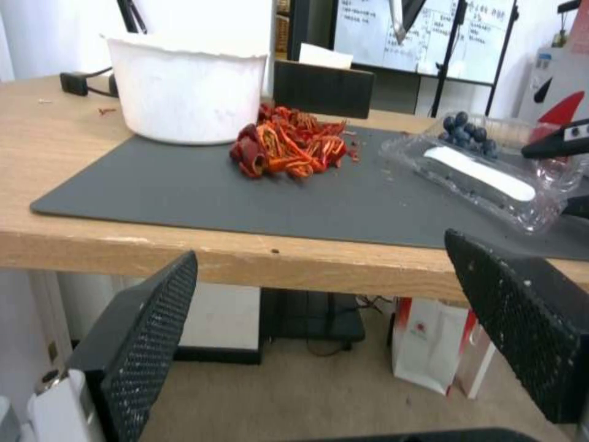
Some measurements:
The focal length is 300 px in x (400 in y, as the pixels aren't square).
[INFO] closest between the point at (359, 143) and the container located at (485, 166): the container located at (485, 166)
[INFO] the point at (155, 50) / the point at (329, 116) distance: 426 millimeters
[INFO] Distance (the point at (232, 293), the container located at (485, 166)): 847 millimeters
[INFO] farther item, the point at (357, 282) vs the point at (329, 116): the point at (329, 116)
[INFO] the point at (72, 39) z-depth: 761 millimeters
[INFO] range to the point at (457, 379): 1180 millimeters
[INFO] the point at (72, 39)–the point at (457, 379) distance: 1537 millimeters
[INFO] the point at (155, 50) distance from lens: 331 millimeters
